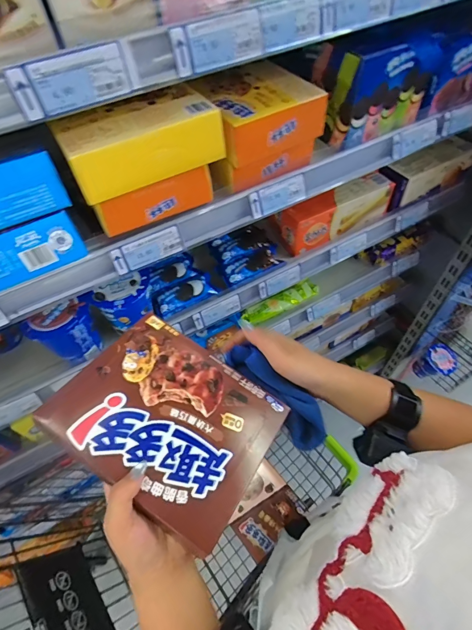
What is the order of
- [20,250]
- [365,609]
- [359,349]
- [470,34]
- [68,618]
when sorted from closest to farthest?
[365,609], [20,250], [470,34], [68,618], [359,349]

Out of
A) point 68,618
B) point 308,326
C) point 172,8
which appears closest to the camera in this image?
point 172,8

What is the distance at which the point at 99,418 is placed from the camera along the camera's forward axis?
32.9 centimetres

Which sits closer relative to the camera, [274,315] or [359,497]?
[359,497]

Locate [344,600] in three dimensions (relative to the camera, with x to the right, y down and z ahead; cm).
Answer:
(6.7, 17.6, 22.1)

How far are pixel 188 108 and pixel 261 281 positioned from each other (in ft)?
1.14

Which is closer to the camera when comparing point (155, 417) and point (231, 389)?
point (155, 417)

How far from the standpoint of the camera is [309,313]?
2.837 ft

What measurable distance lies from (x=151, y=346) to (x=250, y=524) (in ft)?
2.10

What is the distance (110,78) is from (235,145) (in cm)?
16.2

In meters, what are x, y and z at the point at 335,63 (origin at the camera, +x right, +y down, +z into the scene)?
(0.141, -0.357, 0.507)

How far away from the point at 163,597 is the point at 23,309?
0.35 m

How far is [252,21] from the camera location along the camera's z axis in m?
0.34

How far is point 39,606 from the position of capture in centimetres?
63.1

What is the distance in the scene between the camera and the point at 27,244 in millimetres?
361

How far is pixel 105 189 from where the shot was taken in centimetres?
37.0

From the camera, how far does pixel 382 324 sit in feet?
4.17

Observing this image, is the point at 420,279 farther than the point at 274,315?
Yes

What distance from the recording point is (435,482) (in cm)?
23.6

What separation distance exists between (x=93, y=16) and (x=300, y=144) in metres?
0.29

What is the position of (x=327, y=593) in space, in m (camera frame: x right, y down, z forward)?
(0.060, 0.183, 0.235)

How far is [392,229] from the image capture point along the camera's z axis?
780mm

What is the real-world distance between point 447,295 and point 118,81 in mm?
966
